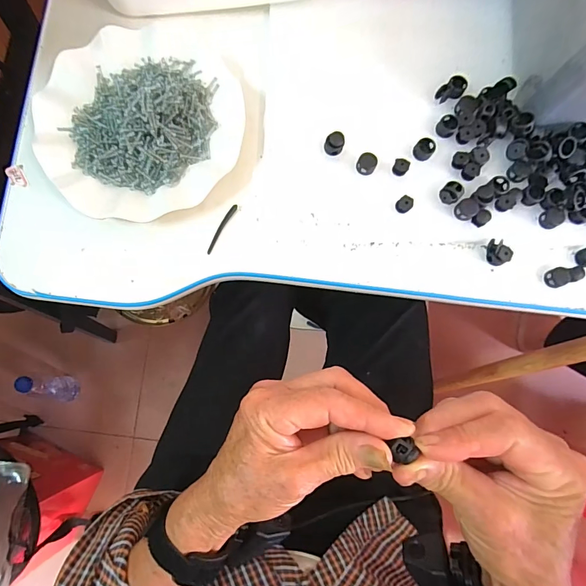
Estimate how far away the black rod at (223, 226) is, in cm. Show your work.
Endpoints: (236, 204), (206, 253)
Real span: about 5.2 cm
Span in pixels = sqrt((236 - 206)^2 + (253 - 204)^2) = 57 px
Focal length: about 380 px
Distance from the camera = focal length * real span / span in pixels = 380 * 5.2 / 57 = 34.7 cm
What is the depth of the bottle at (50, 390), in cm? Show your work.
Endpoints: (13, 388), (80, 389)
Real span: about 15.0 cm
Span in pixels = sqrt((80 - 13)^2 + (389 - 388)^2) = 67 px
Distance from the camera = focal length * real span / span in pixels = 380 * 15.0 / 67 = 85.1 cm
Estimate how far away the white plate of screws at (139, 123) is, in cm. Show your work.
Endpoints: (32, 123), (245, 123)
Real span: about 18.8 cm
Span in pixels = 245 - 32 = 213 px
Distance from the camera = focal length * real span / span in pixels = 380 * 18.8 / 213 = 33.5 cm
